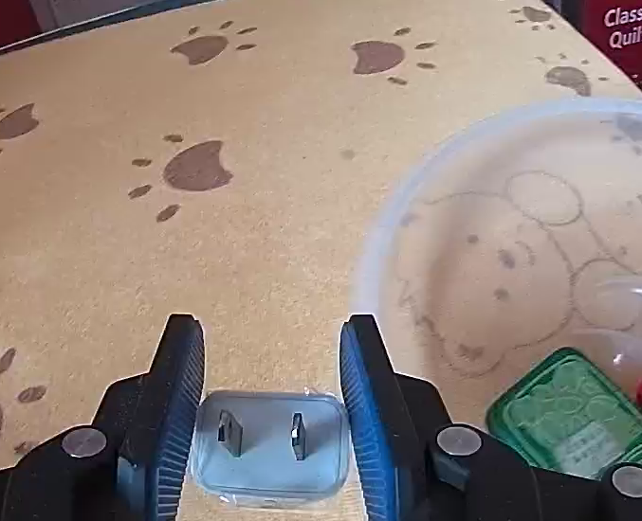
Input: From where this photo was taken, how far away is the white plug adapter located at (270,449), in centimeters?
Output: 10 cm
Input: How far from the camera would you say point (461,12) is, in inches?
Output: 15 in
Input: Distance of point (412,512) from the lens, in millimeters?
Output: 72 mm
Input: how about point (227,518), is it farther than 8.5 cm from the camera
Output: yes
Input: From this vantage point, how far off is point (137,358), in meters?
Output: 0.23 m
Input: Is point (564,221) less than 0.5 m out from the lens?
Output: yes
